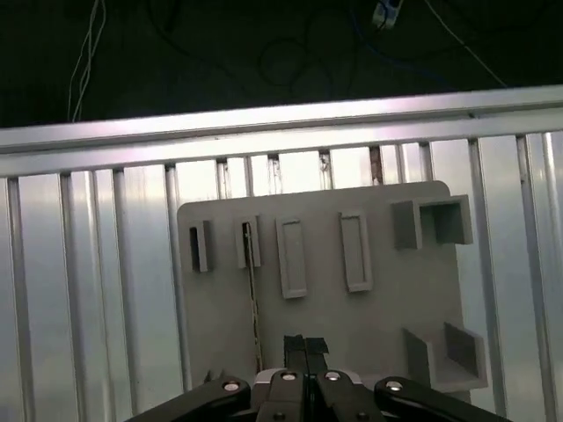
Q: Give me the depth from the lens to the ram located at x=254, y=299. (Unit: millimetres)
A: About 255 millimetres.
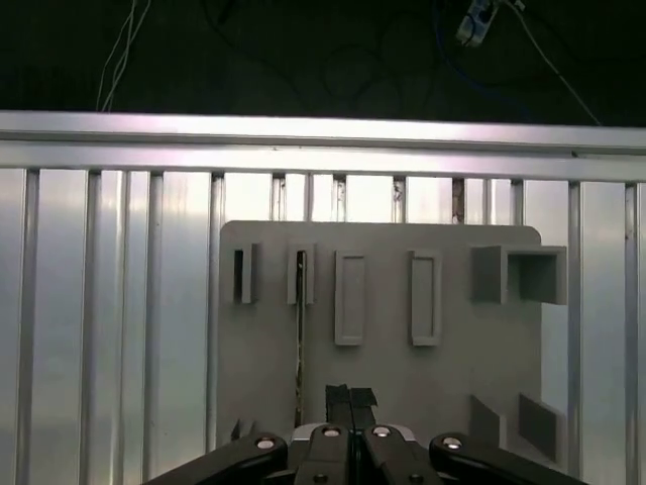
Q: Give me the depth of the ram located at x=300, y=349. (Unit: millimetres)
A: About 248 millimetres.
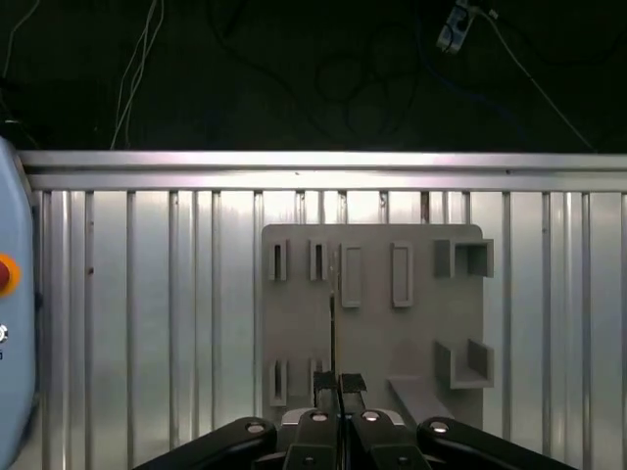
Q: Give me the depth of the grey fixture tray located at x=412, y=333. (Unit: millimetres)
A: About 361 millimetres.
